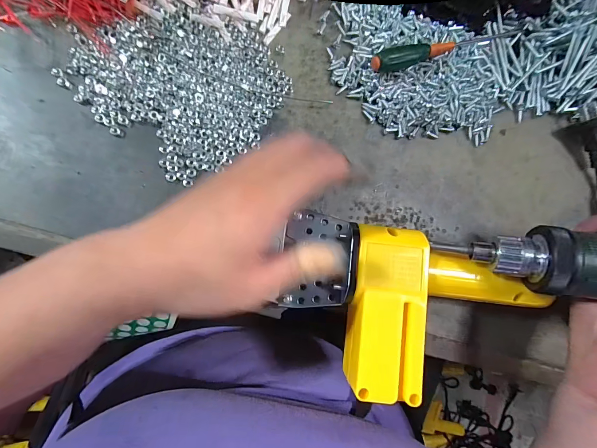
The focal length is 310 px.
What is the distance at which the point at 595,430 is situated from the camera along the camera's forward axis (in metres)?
0.184

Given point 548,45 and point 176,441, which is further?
point 548,45

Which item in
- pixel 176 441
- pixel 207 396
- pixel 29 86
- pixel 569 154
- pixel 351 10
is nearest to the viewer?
pixel 176 441

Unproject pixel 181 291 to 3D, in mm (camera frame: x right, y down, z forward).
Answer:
(-60, 35, 156)

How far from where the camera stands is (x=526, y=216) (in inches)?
11.05

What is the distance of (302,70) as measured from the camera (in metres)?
0.263

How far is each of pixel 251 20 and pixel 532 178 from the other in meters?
0.292

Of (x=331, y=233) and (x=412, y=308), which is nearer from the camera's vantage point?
(x=412, y=308)

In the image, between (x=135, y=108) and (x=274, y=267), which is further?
(x=135, y=108)

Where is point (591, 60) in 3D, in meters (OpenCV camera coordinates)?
(0.271, -0.151, 0.282)

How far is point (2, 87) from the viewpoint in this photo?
222 millimetres

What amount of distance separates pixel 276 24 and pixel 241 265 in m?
0.215

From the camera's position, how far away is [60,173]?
0.740 feet

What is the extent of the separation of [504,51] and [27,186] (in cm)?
41.7

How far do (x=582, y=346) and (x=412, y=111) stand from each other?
20.6 centimetres

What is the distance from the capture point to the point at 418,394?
0.191 metres

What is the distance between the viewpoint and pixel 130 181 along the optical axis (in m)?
0.232

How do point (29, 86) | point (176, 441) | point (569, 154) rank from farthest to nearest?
1. point (569, 154)
2. point (29, 86)
3. point (176, 441)

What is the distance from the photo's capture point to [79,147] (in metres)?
0.229

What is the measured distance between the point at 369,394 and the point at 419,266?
87 mm

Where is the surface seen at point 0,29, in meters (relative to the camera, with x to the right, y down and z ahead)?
(-0.219, -0.143, 0.224)

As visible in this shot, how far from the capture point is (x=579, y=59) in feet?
0.922

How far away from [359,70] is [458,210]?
0.151 metres
